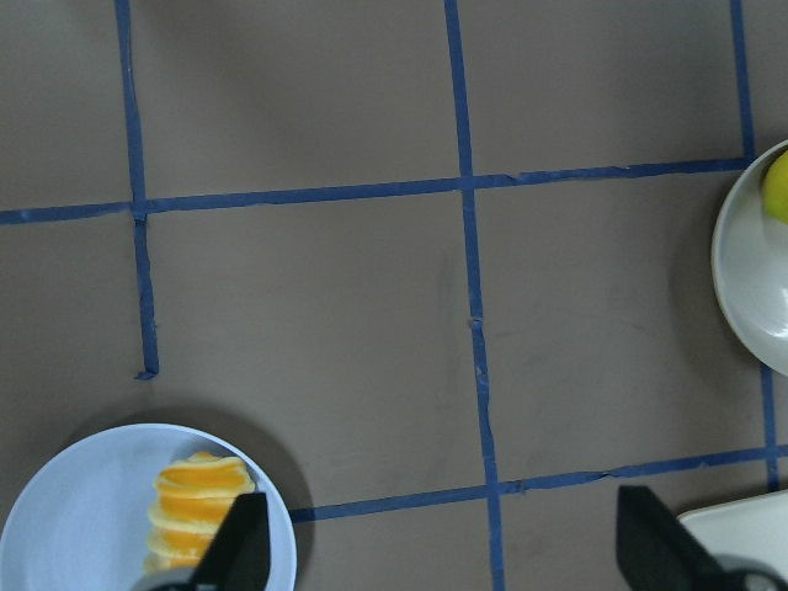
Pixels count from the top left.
In this wrist-cam shot, is the plate at (78, 526) on the left or the right side of the fingers? Left.
Measure how far the plate at (78, 526) sits above or below the gripper's centerline in the wrist view. Down 13.6 centimetres.
What's the forward offset of the plate at (78, 526) from the fingertips along the tool axis? 23.6 centimetres.
